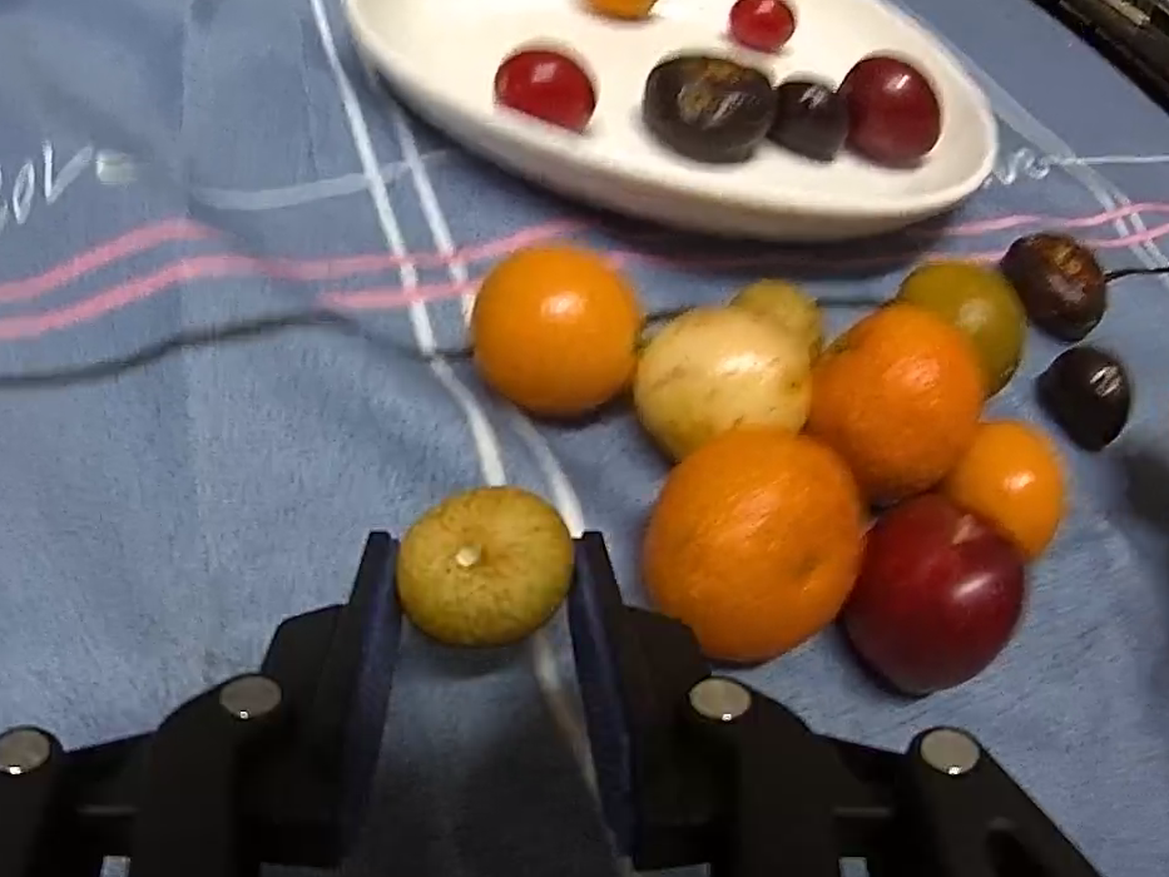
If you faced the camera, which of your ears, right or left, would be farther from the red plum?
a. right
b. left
a
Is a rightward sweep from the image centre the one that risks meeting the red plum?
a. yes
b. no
a
